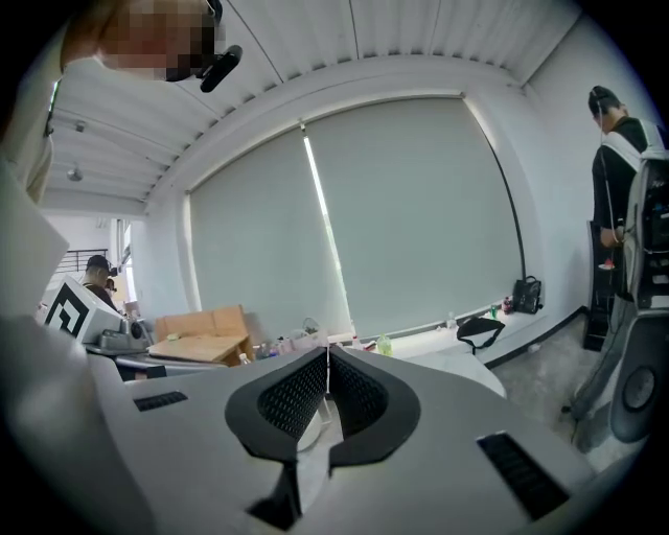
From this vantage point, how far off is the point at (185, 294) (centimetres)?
approximately 129.7 centimetres
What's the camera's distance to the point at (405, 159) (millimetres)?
approximately 1037 millimetres
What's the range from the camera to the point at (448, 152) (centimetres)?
approximately 96.0 centimetres
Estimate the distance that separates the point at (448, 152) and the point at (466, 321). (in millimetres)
approximately 1381 millimetres
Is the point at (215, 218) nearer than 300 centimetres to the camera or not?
yes
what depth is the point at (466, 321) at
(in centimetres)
approximately 96.8 centimetres
